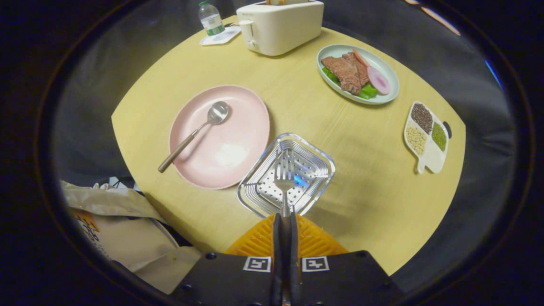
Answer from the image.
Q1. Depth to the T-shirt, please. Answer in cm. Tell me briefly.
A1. I don't see the T-shirt anywhere in the frame.

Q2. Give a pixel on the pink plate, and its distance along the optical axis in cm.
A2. <227, 152>, 28.6cm

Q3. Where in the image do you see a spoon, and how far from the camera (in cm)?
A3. <195, 134>, 28.3cm

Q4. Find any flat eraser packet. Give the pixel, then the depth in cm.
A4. I'd need a view that shows the flat eraser packet, and this one doesn't.

